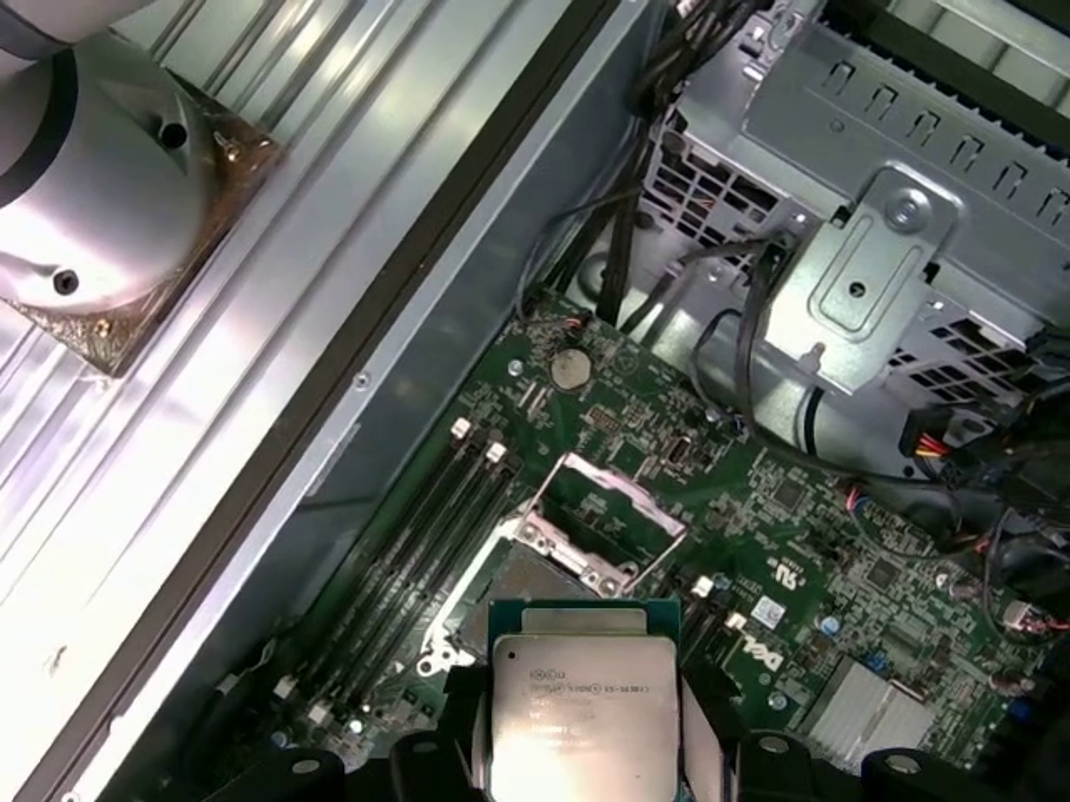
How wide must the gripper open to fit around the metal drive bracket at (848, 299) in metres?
0.048
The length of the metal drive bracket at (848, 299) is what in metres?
0.085
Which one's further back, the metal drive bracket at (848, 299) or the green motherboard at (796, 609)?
green motherboard
